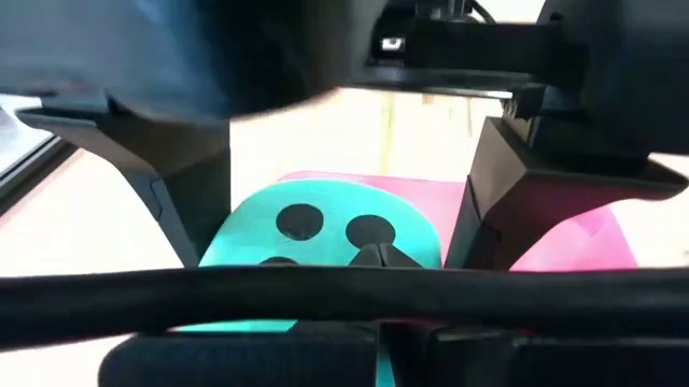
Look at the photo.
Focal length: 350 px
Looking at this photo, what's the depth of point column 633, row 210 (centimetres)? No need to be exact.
approx. 25 cm

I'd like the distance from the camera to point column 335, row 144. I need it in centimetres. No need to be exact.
approx. 33 cm

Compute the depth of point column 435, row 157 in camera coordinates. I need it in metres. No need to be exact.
approx. 0.31 m

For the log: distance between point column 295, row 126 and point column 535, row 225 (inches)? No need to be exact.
approx. 12 in

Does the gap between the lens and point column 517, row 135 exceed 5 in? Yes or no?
no

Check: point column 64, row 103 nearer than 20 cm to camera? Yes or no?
yes

